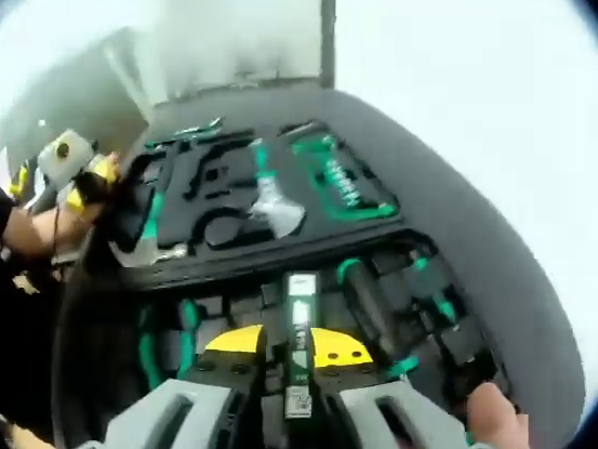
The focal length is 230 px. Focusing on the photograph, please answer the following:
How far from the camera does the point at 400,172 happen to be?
0.313 metres

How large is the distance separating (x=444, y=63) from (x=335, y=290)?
0.477 metres

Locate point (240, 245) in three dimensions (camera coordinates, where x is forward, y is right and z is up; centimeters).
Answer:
(20.1, -5.3, -1.9)

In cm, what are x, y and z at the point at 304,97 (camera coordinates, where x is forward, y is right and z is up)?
(62.1, 1.9, 38.6)

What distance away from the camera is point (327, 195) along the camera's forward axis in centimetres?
24.9

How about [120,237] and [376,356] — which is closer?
[376,356]

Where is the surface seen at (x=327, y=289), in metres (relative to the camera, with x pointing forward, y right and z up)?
(0.175, 0.022, -0.051)

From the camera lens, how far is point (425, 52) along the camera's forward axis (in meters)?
0.333

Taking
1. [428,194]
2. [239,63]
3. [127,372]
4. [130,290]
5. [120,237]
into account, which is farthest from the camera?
[239,63]

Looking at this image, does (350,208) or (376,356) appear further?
(350,208)

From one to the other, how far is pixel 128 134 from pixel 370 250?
99.7 centimetres

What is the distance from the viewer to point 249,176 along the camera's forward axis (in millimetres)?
272

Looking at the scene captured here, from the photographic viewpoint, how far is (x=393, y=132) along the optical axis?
444 mm

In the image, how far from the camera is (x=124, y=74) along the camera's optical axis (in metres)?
0.539

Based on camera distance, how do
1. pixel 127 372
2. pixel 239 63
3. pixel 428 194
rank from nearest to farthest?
pixel 127 372, pixel 428 194, pixel 239 63

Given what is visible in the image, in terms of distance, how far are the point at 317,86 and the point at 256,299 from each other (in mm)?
920

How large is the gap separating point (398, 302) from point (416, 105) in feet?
1.570

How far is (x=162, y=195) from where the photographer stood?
25.0cm

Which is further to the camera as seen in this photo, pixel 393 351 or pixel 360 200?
pixel 360 200

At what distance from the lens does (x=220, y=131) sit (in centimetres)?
37.2

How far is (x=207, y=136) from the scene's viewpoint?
14.09 inches

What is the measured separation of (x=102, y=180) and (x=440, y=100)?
1.893 ft

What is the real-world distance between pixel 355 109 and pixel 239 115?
30.3 cm
